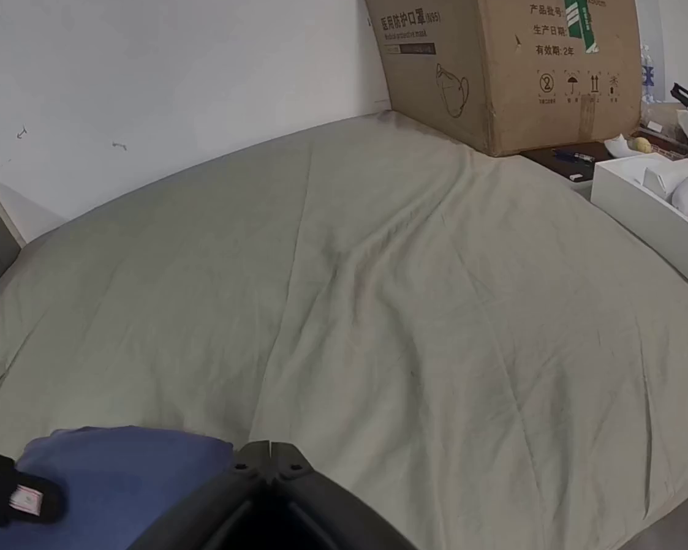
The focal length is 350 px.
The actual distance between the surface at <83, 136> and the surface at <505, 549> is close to 138.6 centimeters.
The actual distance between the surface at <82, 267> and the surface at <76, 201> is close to 62.4 centimeters.
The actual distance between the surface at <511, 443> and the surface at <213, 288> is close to 38.4 centimeters.
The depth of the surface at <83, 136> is 89.8 centimeters.
